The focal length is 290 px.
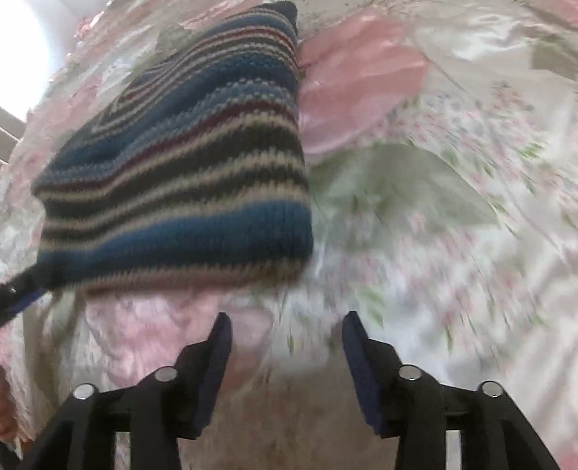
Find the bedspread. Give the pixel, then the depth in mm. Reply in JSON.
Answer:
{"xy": [498, 206], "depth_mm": 111}

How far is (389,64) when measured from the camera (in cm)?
16.9

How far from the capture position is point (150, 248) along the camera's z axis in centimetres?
14.0

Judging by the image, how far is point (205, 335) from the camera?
14.6 cm

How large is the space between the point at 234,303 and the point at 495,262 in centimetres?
12.8

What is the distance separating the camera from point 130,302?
6.99 inches

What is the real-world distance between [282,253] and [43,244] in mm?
201

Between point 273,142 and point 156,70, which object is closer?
point 273,142

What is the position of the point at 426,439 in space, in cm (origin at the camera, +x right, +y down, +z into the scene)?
(3.2, 4.7, 4.8)

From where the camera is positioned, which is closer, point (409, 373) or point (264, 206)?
point (409, 373)

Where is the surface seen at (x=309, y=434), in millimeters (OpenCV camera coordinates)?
(9, 89, 107)

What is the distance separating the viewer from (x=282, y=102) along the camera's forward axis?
137 mm

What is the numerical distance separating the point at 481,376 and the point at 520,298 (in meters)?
0.038

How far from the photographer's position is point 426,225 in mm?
121

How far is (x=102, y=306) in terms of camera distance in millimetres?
191

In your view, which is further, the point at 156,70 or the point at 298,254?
the point at 156,70

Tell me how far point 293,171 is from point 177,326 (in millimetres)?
110

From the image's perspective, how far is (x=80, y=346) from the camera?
0.611 ft
